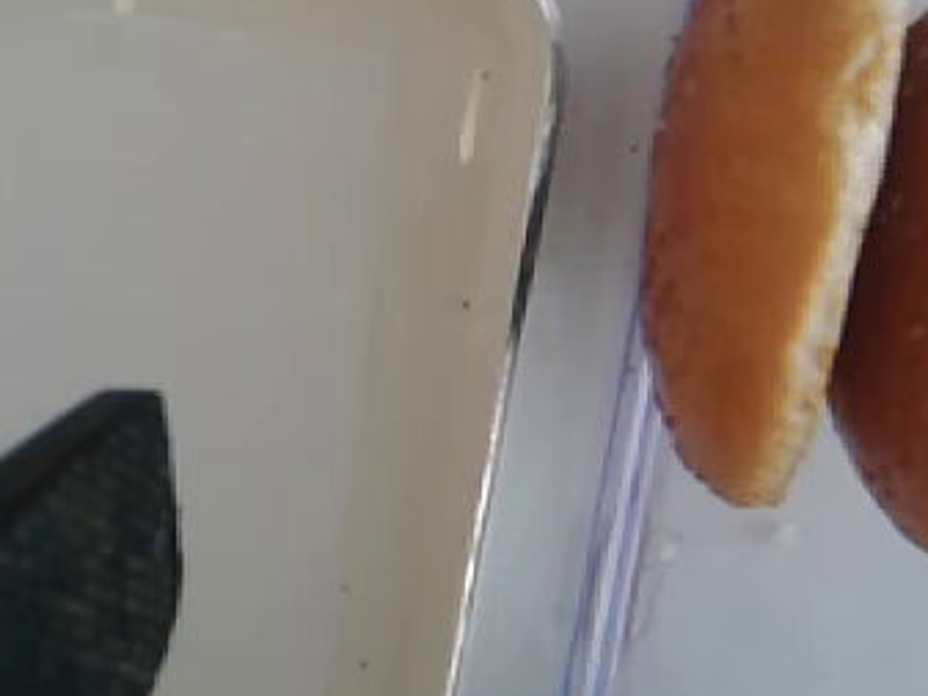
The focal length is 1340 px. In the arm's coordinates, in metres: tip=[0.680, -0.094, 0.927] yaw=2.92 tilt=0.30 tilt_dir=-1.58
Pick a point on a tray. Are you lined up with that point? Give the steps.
Tray: pixel (130, 136)
Where the gripper would land: (624, 340)
Error right in the image ≈ -0.096 m
Error up in the image ≈ 0.025 m
Image right, in the arm's axes = (cos(yaw), sin(yaw)) = (cos(2.92), sin(2.92)) = (-0.976, 0.220)
Image up, in the arm's axes = (-sin(yaw), cos(yaw)) = (-0.220, -0.976)
Move = error right × image right + error up × image up = -0.096 × (-0.976, 0.220) + 0.025 × (-0.220, -0.976) = (0.088, -0.046) m
Goal = tip + move = (0.680, -0.094) + (0.088, -0.046) = (0.768, -0.140) m
Length of the move = √(0.088² + (-0.046)²) = 0.099 m
Lined up (within 0.02 m)? 0.099 ≥ 0.02, so no
